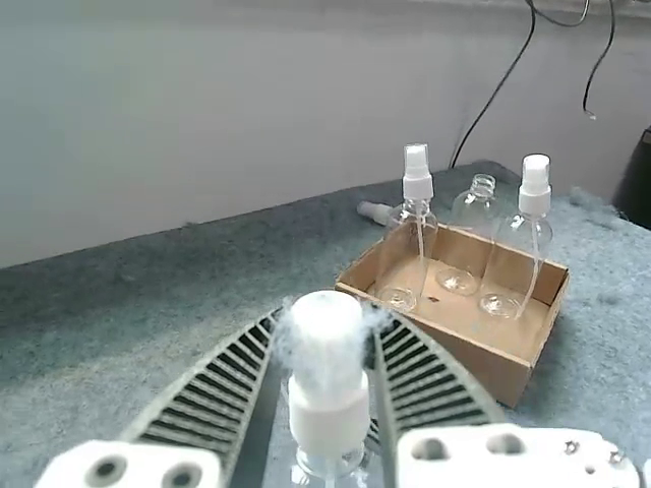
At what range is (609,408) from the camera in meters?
0.329

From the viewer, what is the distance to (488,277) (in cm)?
42.8

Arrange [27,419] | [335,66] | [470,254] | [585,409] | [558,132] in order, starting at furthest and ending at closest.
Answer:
[558,132]
[335,66]
[470,254]
[585,409]
[27,419]

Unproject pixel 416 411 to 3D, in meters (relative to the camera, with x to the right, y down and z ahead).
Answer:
(0.017, 0.032, 0.086)

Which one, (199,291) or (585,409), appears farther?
(199,291)

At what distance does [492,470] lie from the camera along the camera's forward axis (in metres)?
0.069

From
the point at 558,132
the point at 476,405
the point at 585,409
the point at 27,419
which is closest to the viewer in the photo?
the point at 476,405

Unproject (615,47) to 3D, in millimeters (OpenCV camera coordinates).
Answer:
(518, -348, 818)

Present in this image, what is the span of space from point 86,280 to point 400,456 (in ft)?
1.351

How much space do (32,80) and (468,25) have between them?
20.08 inches

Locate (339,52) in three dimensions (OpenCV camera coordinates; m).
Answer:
(0.015, -0.215, 0.520)

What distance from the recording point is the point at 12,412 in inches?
11.60

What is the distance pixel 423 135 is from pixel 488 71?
5.37 inches

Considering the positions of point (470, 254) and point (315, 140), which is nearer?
point (470, 254)

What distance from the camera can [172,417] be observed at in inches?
3.46

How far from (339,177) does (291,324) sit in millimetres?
503

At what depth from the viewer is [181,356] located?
1.130 ft

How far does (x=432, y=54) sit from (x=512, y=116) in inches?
8.93

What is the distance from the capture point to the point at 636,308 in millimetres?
433

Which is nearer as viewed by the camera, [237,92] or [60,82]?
[60,82]

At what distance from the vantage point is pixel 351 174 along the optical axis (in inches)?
24.23

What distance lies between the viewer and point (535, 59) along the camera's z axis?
71.3cm

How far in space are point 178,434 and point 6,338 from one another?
34.4 centimetres
